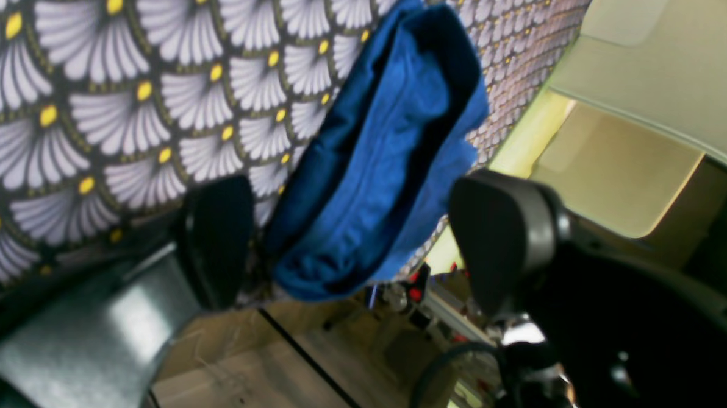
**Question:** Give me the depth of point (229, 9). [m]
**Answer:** Approximately 0.125 meters.

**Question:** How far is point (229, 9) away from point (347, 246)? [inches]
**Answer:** That's roughly 5.5 inches.

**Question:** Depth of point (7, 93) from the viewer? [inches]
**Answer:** Close to 3.5 inches.

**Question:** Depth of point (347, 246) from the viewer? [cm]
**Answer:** Depth: 21.4 centimeters.

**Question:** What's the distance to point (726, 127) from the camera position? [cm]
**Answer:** About 50.3 centimeters.

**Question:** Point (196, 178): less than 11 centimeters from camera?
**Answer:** No

